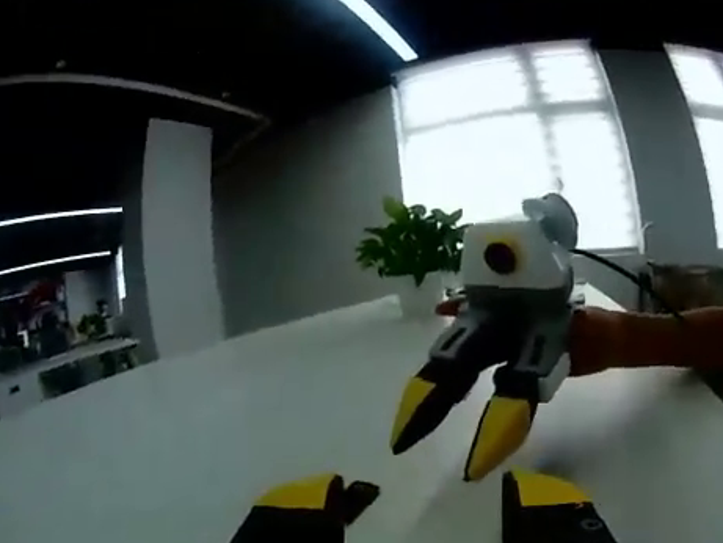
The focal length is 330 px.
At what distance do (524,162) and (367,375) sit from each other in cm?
223.4

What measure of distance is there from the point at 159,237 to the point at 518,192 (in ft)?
9.138

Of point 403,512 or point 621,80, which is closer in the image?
point 403,512

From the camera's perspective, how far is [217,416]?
370 millimetres

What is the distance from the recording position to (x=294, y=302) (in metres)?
3.127

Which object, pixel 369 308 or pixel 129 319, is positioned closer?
pixel 369 308

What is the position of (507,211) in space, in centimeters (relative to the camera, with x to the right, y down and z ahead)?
(103.0, -46.4, 221.2)

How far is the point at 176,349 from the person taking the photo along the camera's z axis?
7.886 ft

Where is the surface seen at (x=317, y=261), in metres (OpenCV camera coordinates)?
(-0.391, -0.095, 2.947)

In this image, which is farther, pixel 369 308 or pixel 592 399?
pixel 369 308

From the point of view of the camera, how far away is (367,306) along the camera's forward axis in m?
1.420

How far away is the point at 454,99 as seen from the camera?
7.720 feet

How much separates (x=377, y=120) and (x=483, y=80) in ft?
3.041

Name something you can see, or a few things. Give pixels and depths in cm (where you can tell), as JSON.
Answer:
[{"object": "leafy plant", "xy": [411, 239], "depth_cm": 97.6}, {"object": "white table", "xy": [132, 477]}]

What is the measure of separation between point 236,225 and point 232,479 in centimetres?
363.0

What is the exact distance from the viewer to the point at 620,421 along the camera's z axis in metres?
0.199

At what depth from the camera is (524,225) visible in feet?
0.649

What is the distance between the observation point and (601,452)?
0.168m
